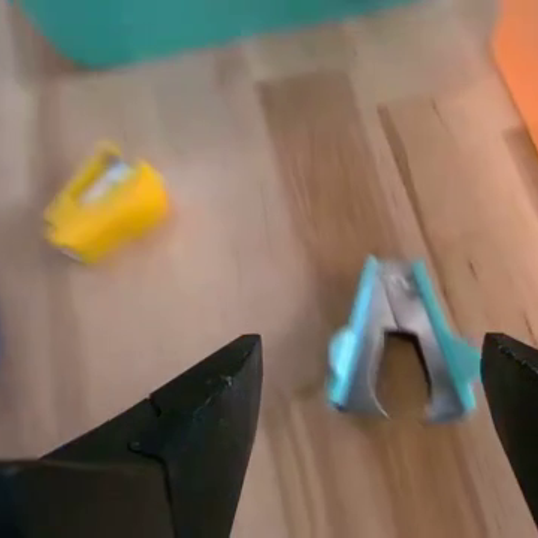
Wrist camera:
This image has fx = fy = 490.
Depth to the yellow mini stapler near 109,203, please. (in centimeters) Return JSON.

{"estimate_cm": 15.7}

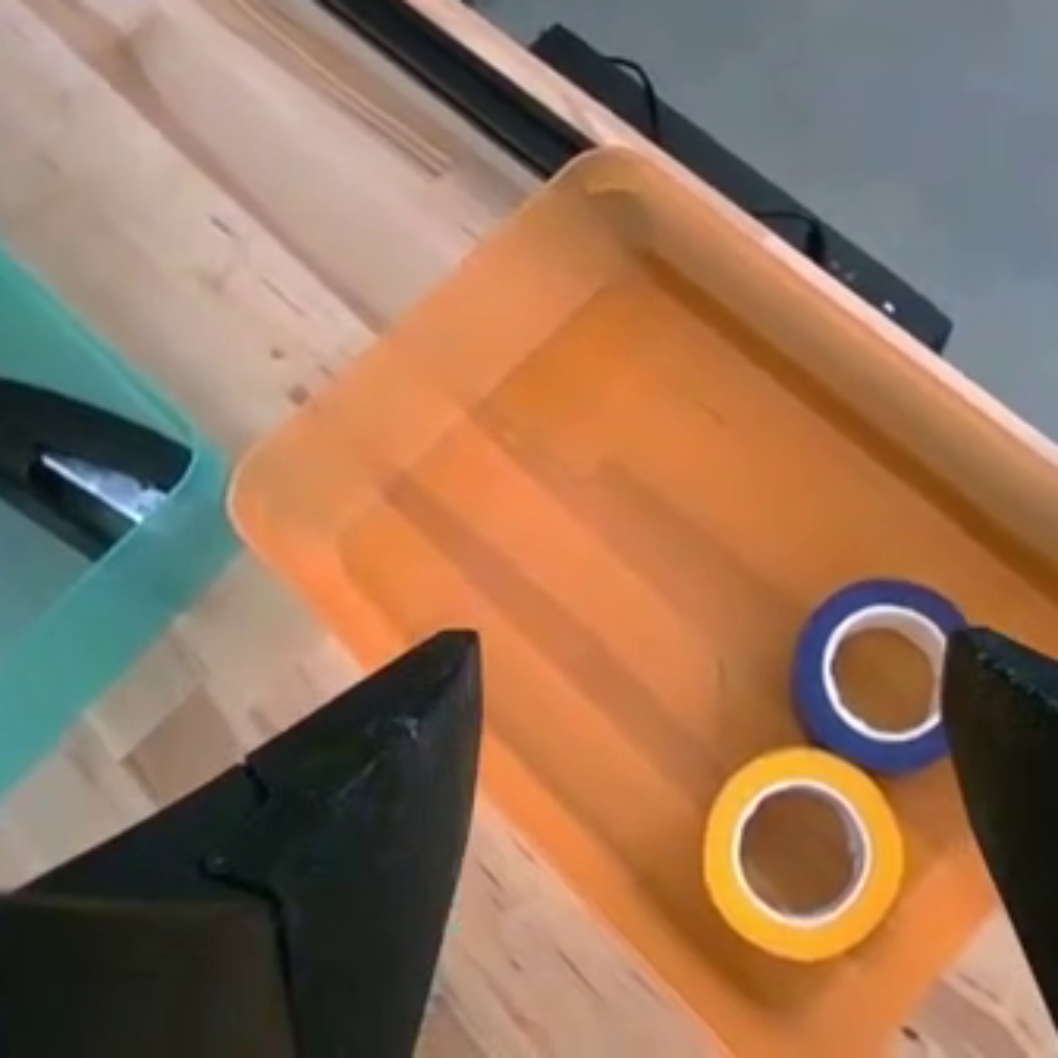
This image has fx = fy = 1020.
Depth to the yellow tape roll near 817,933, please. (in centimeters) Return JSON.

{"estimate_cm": 30.2}

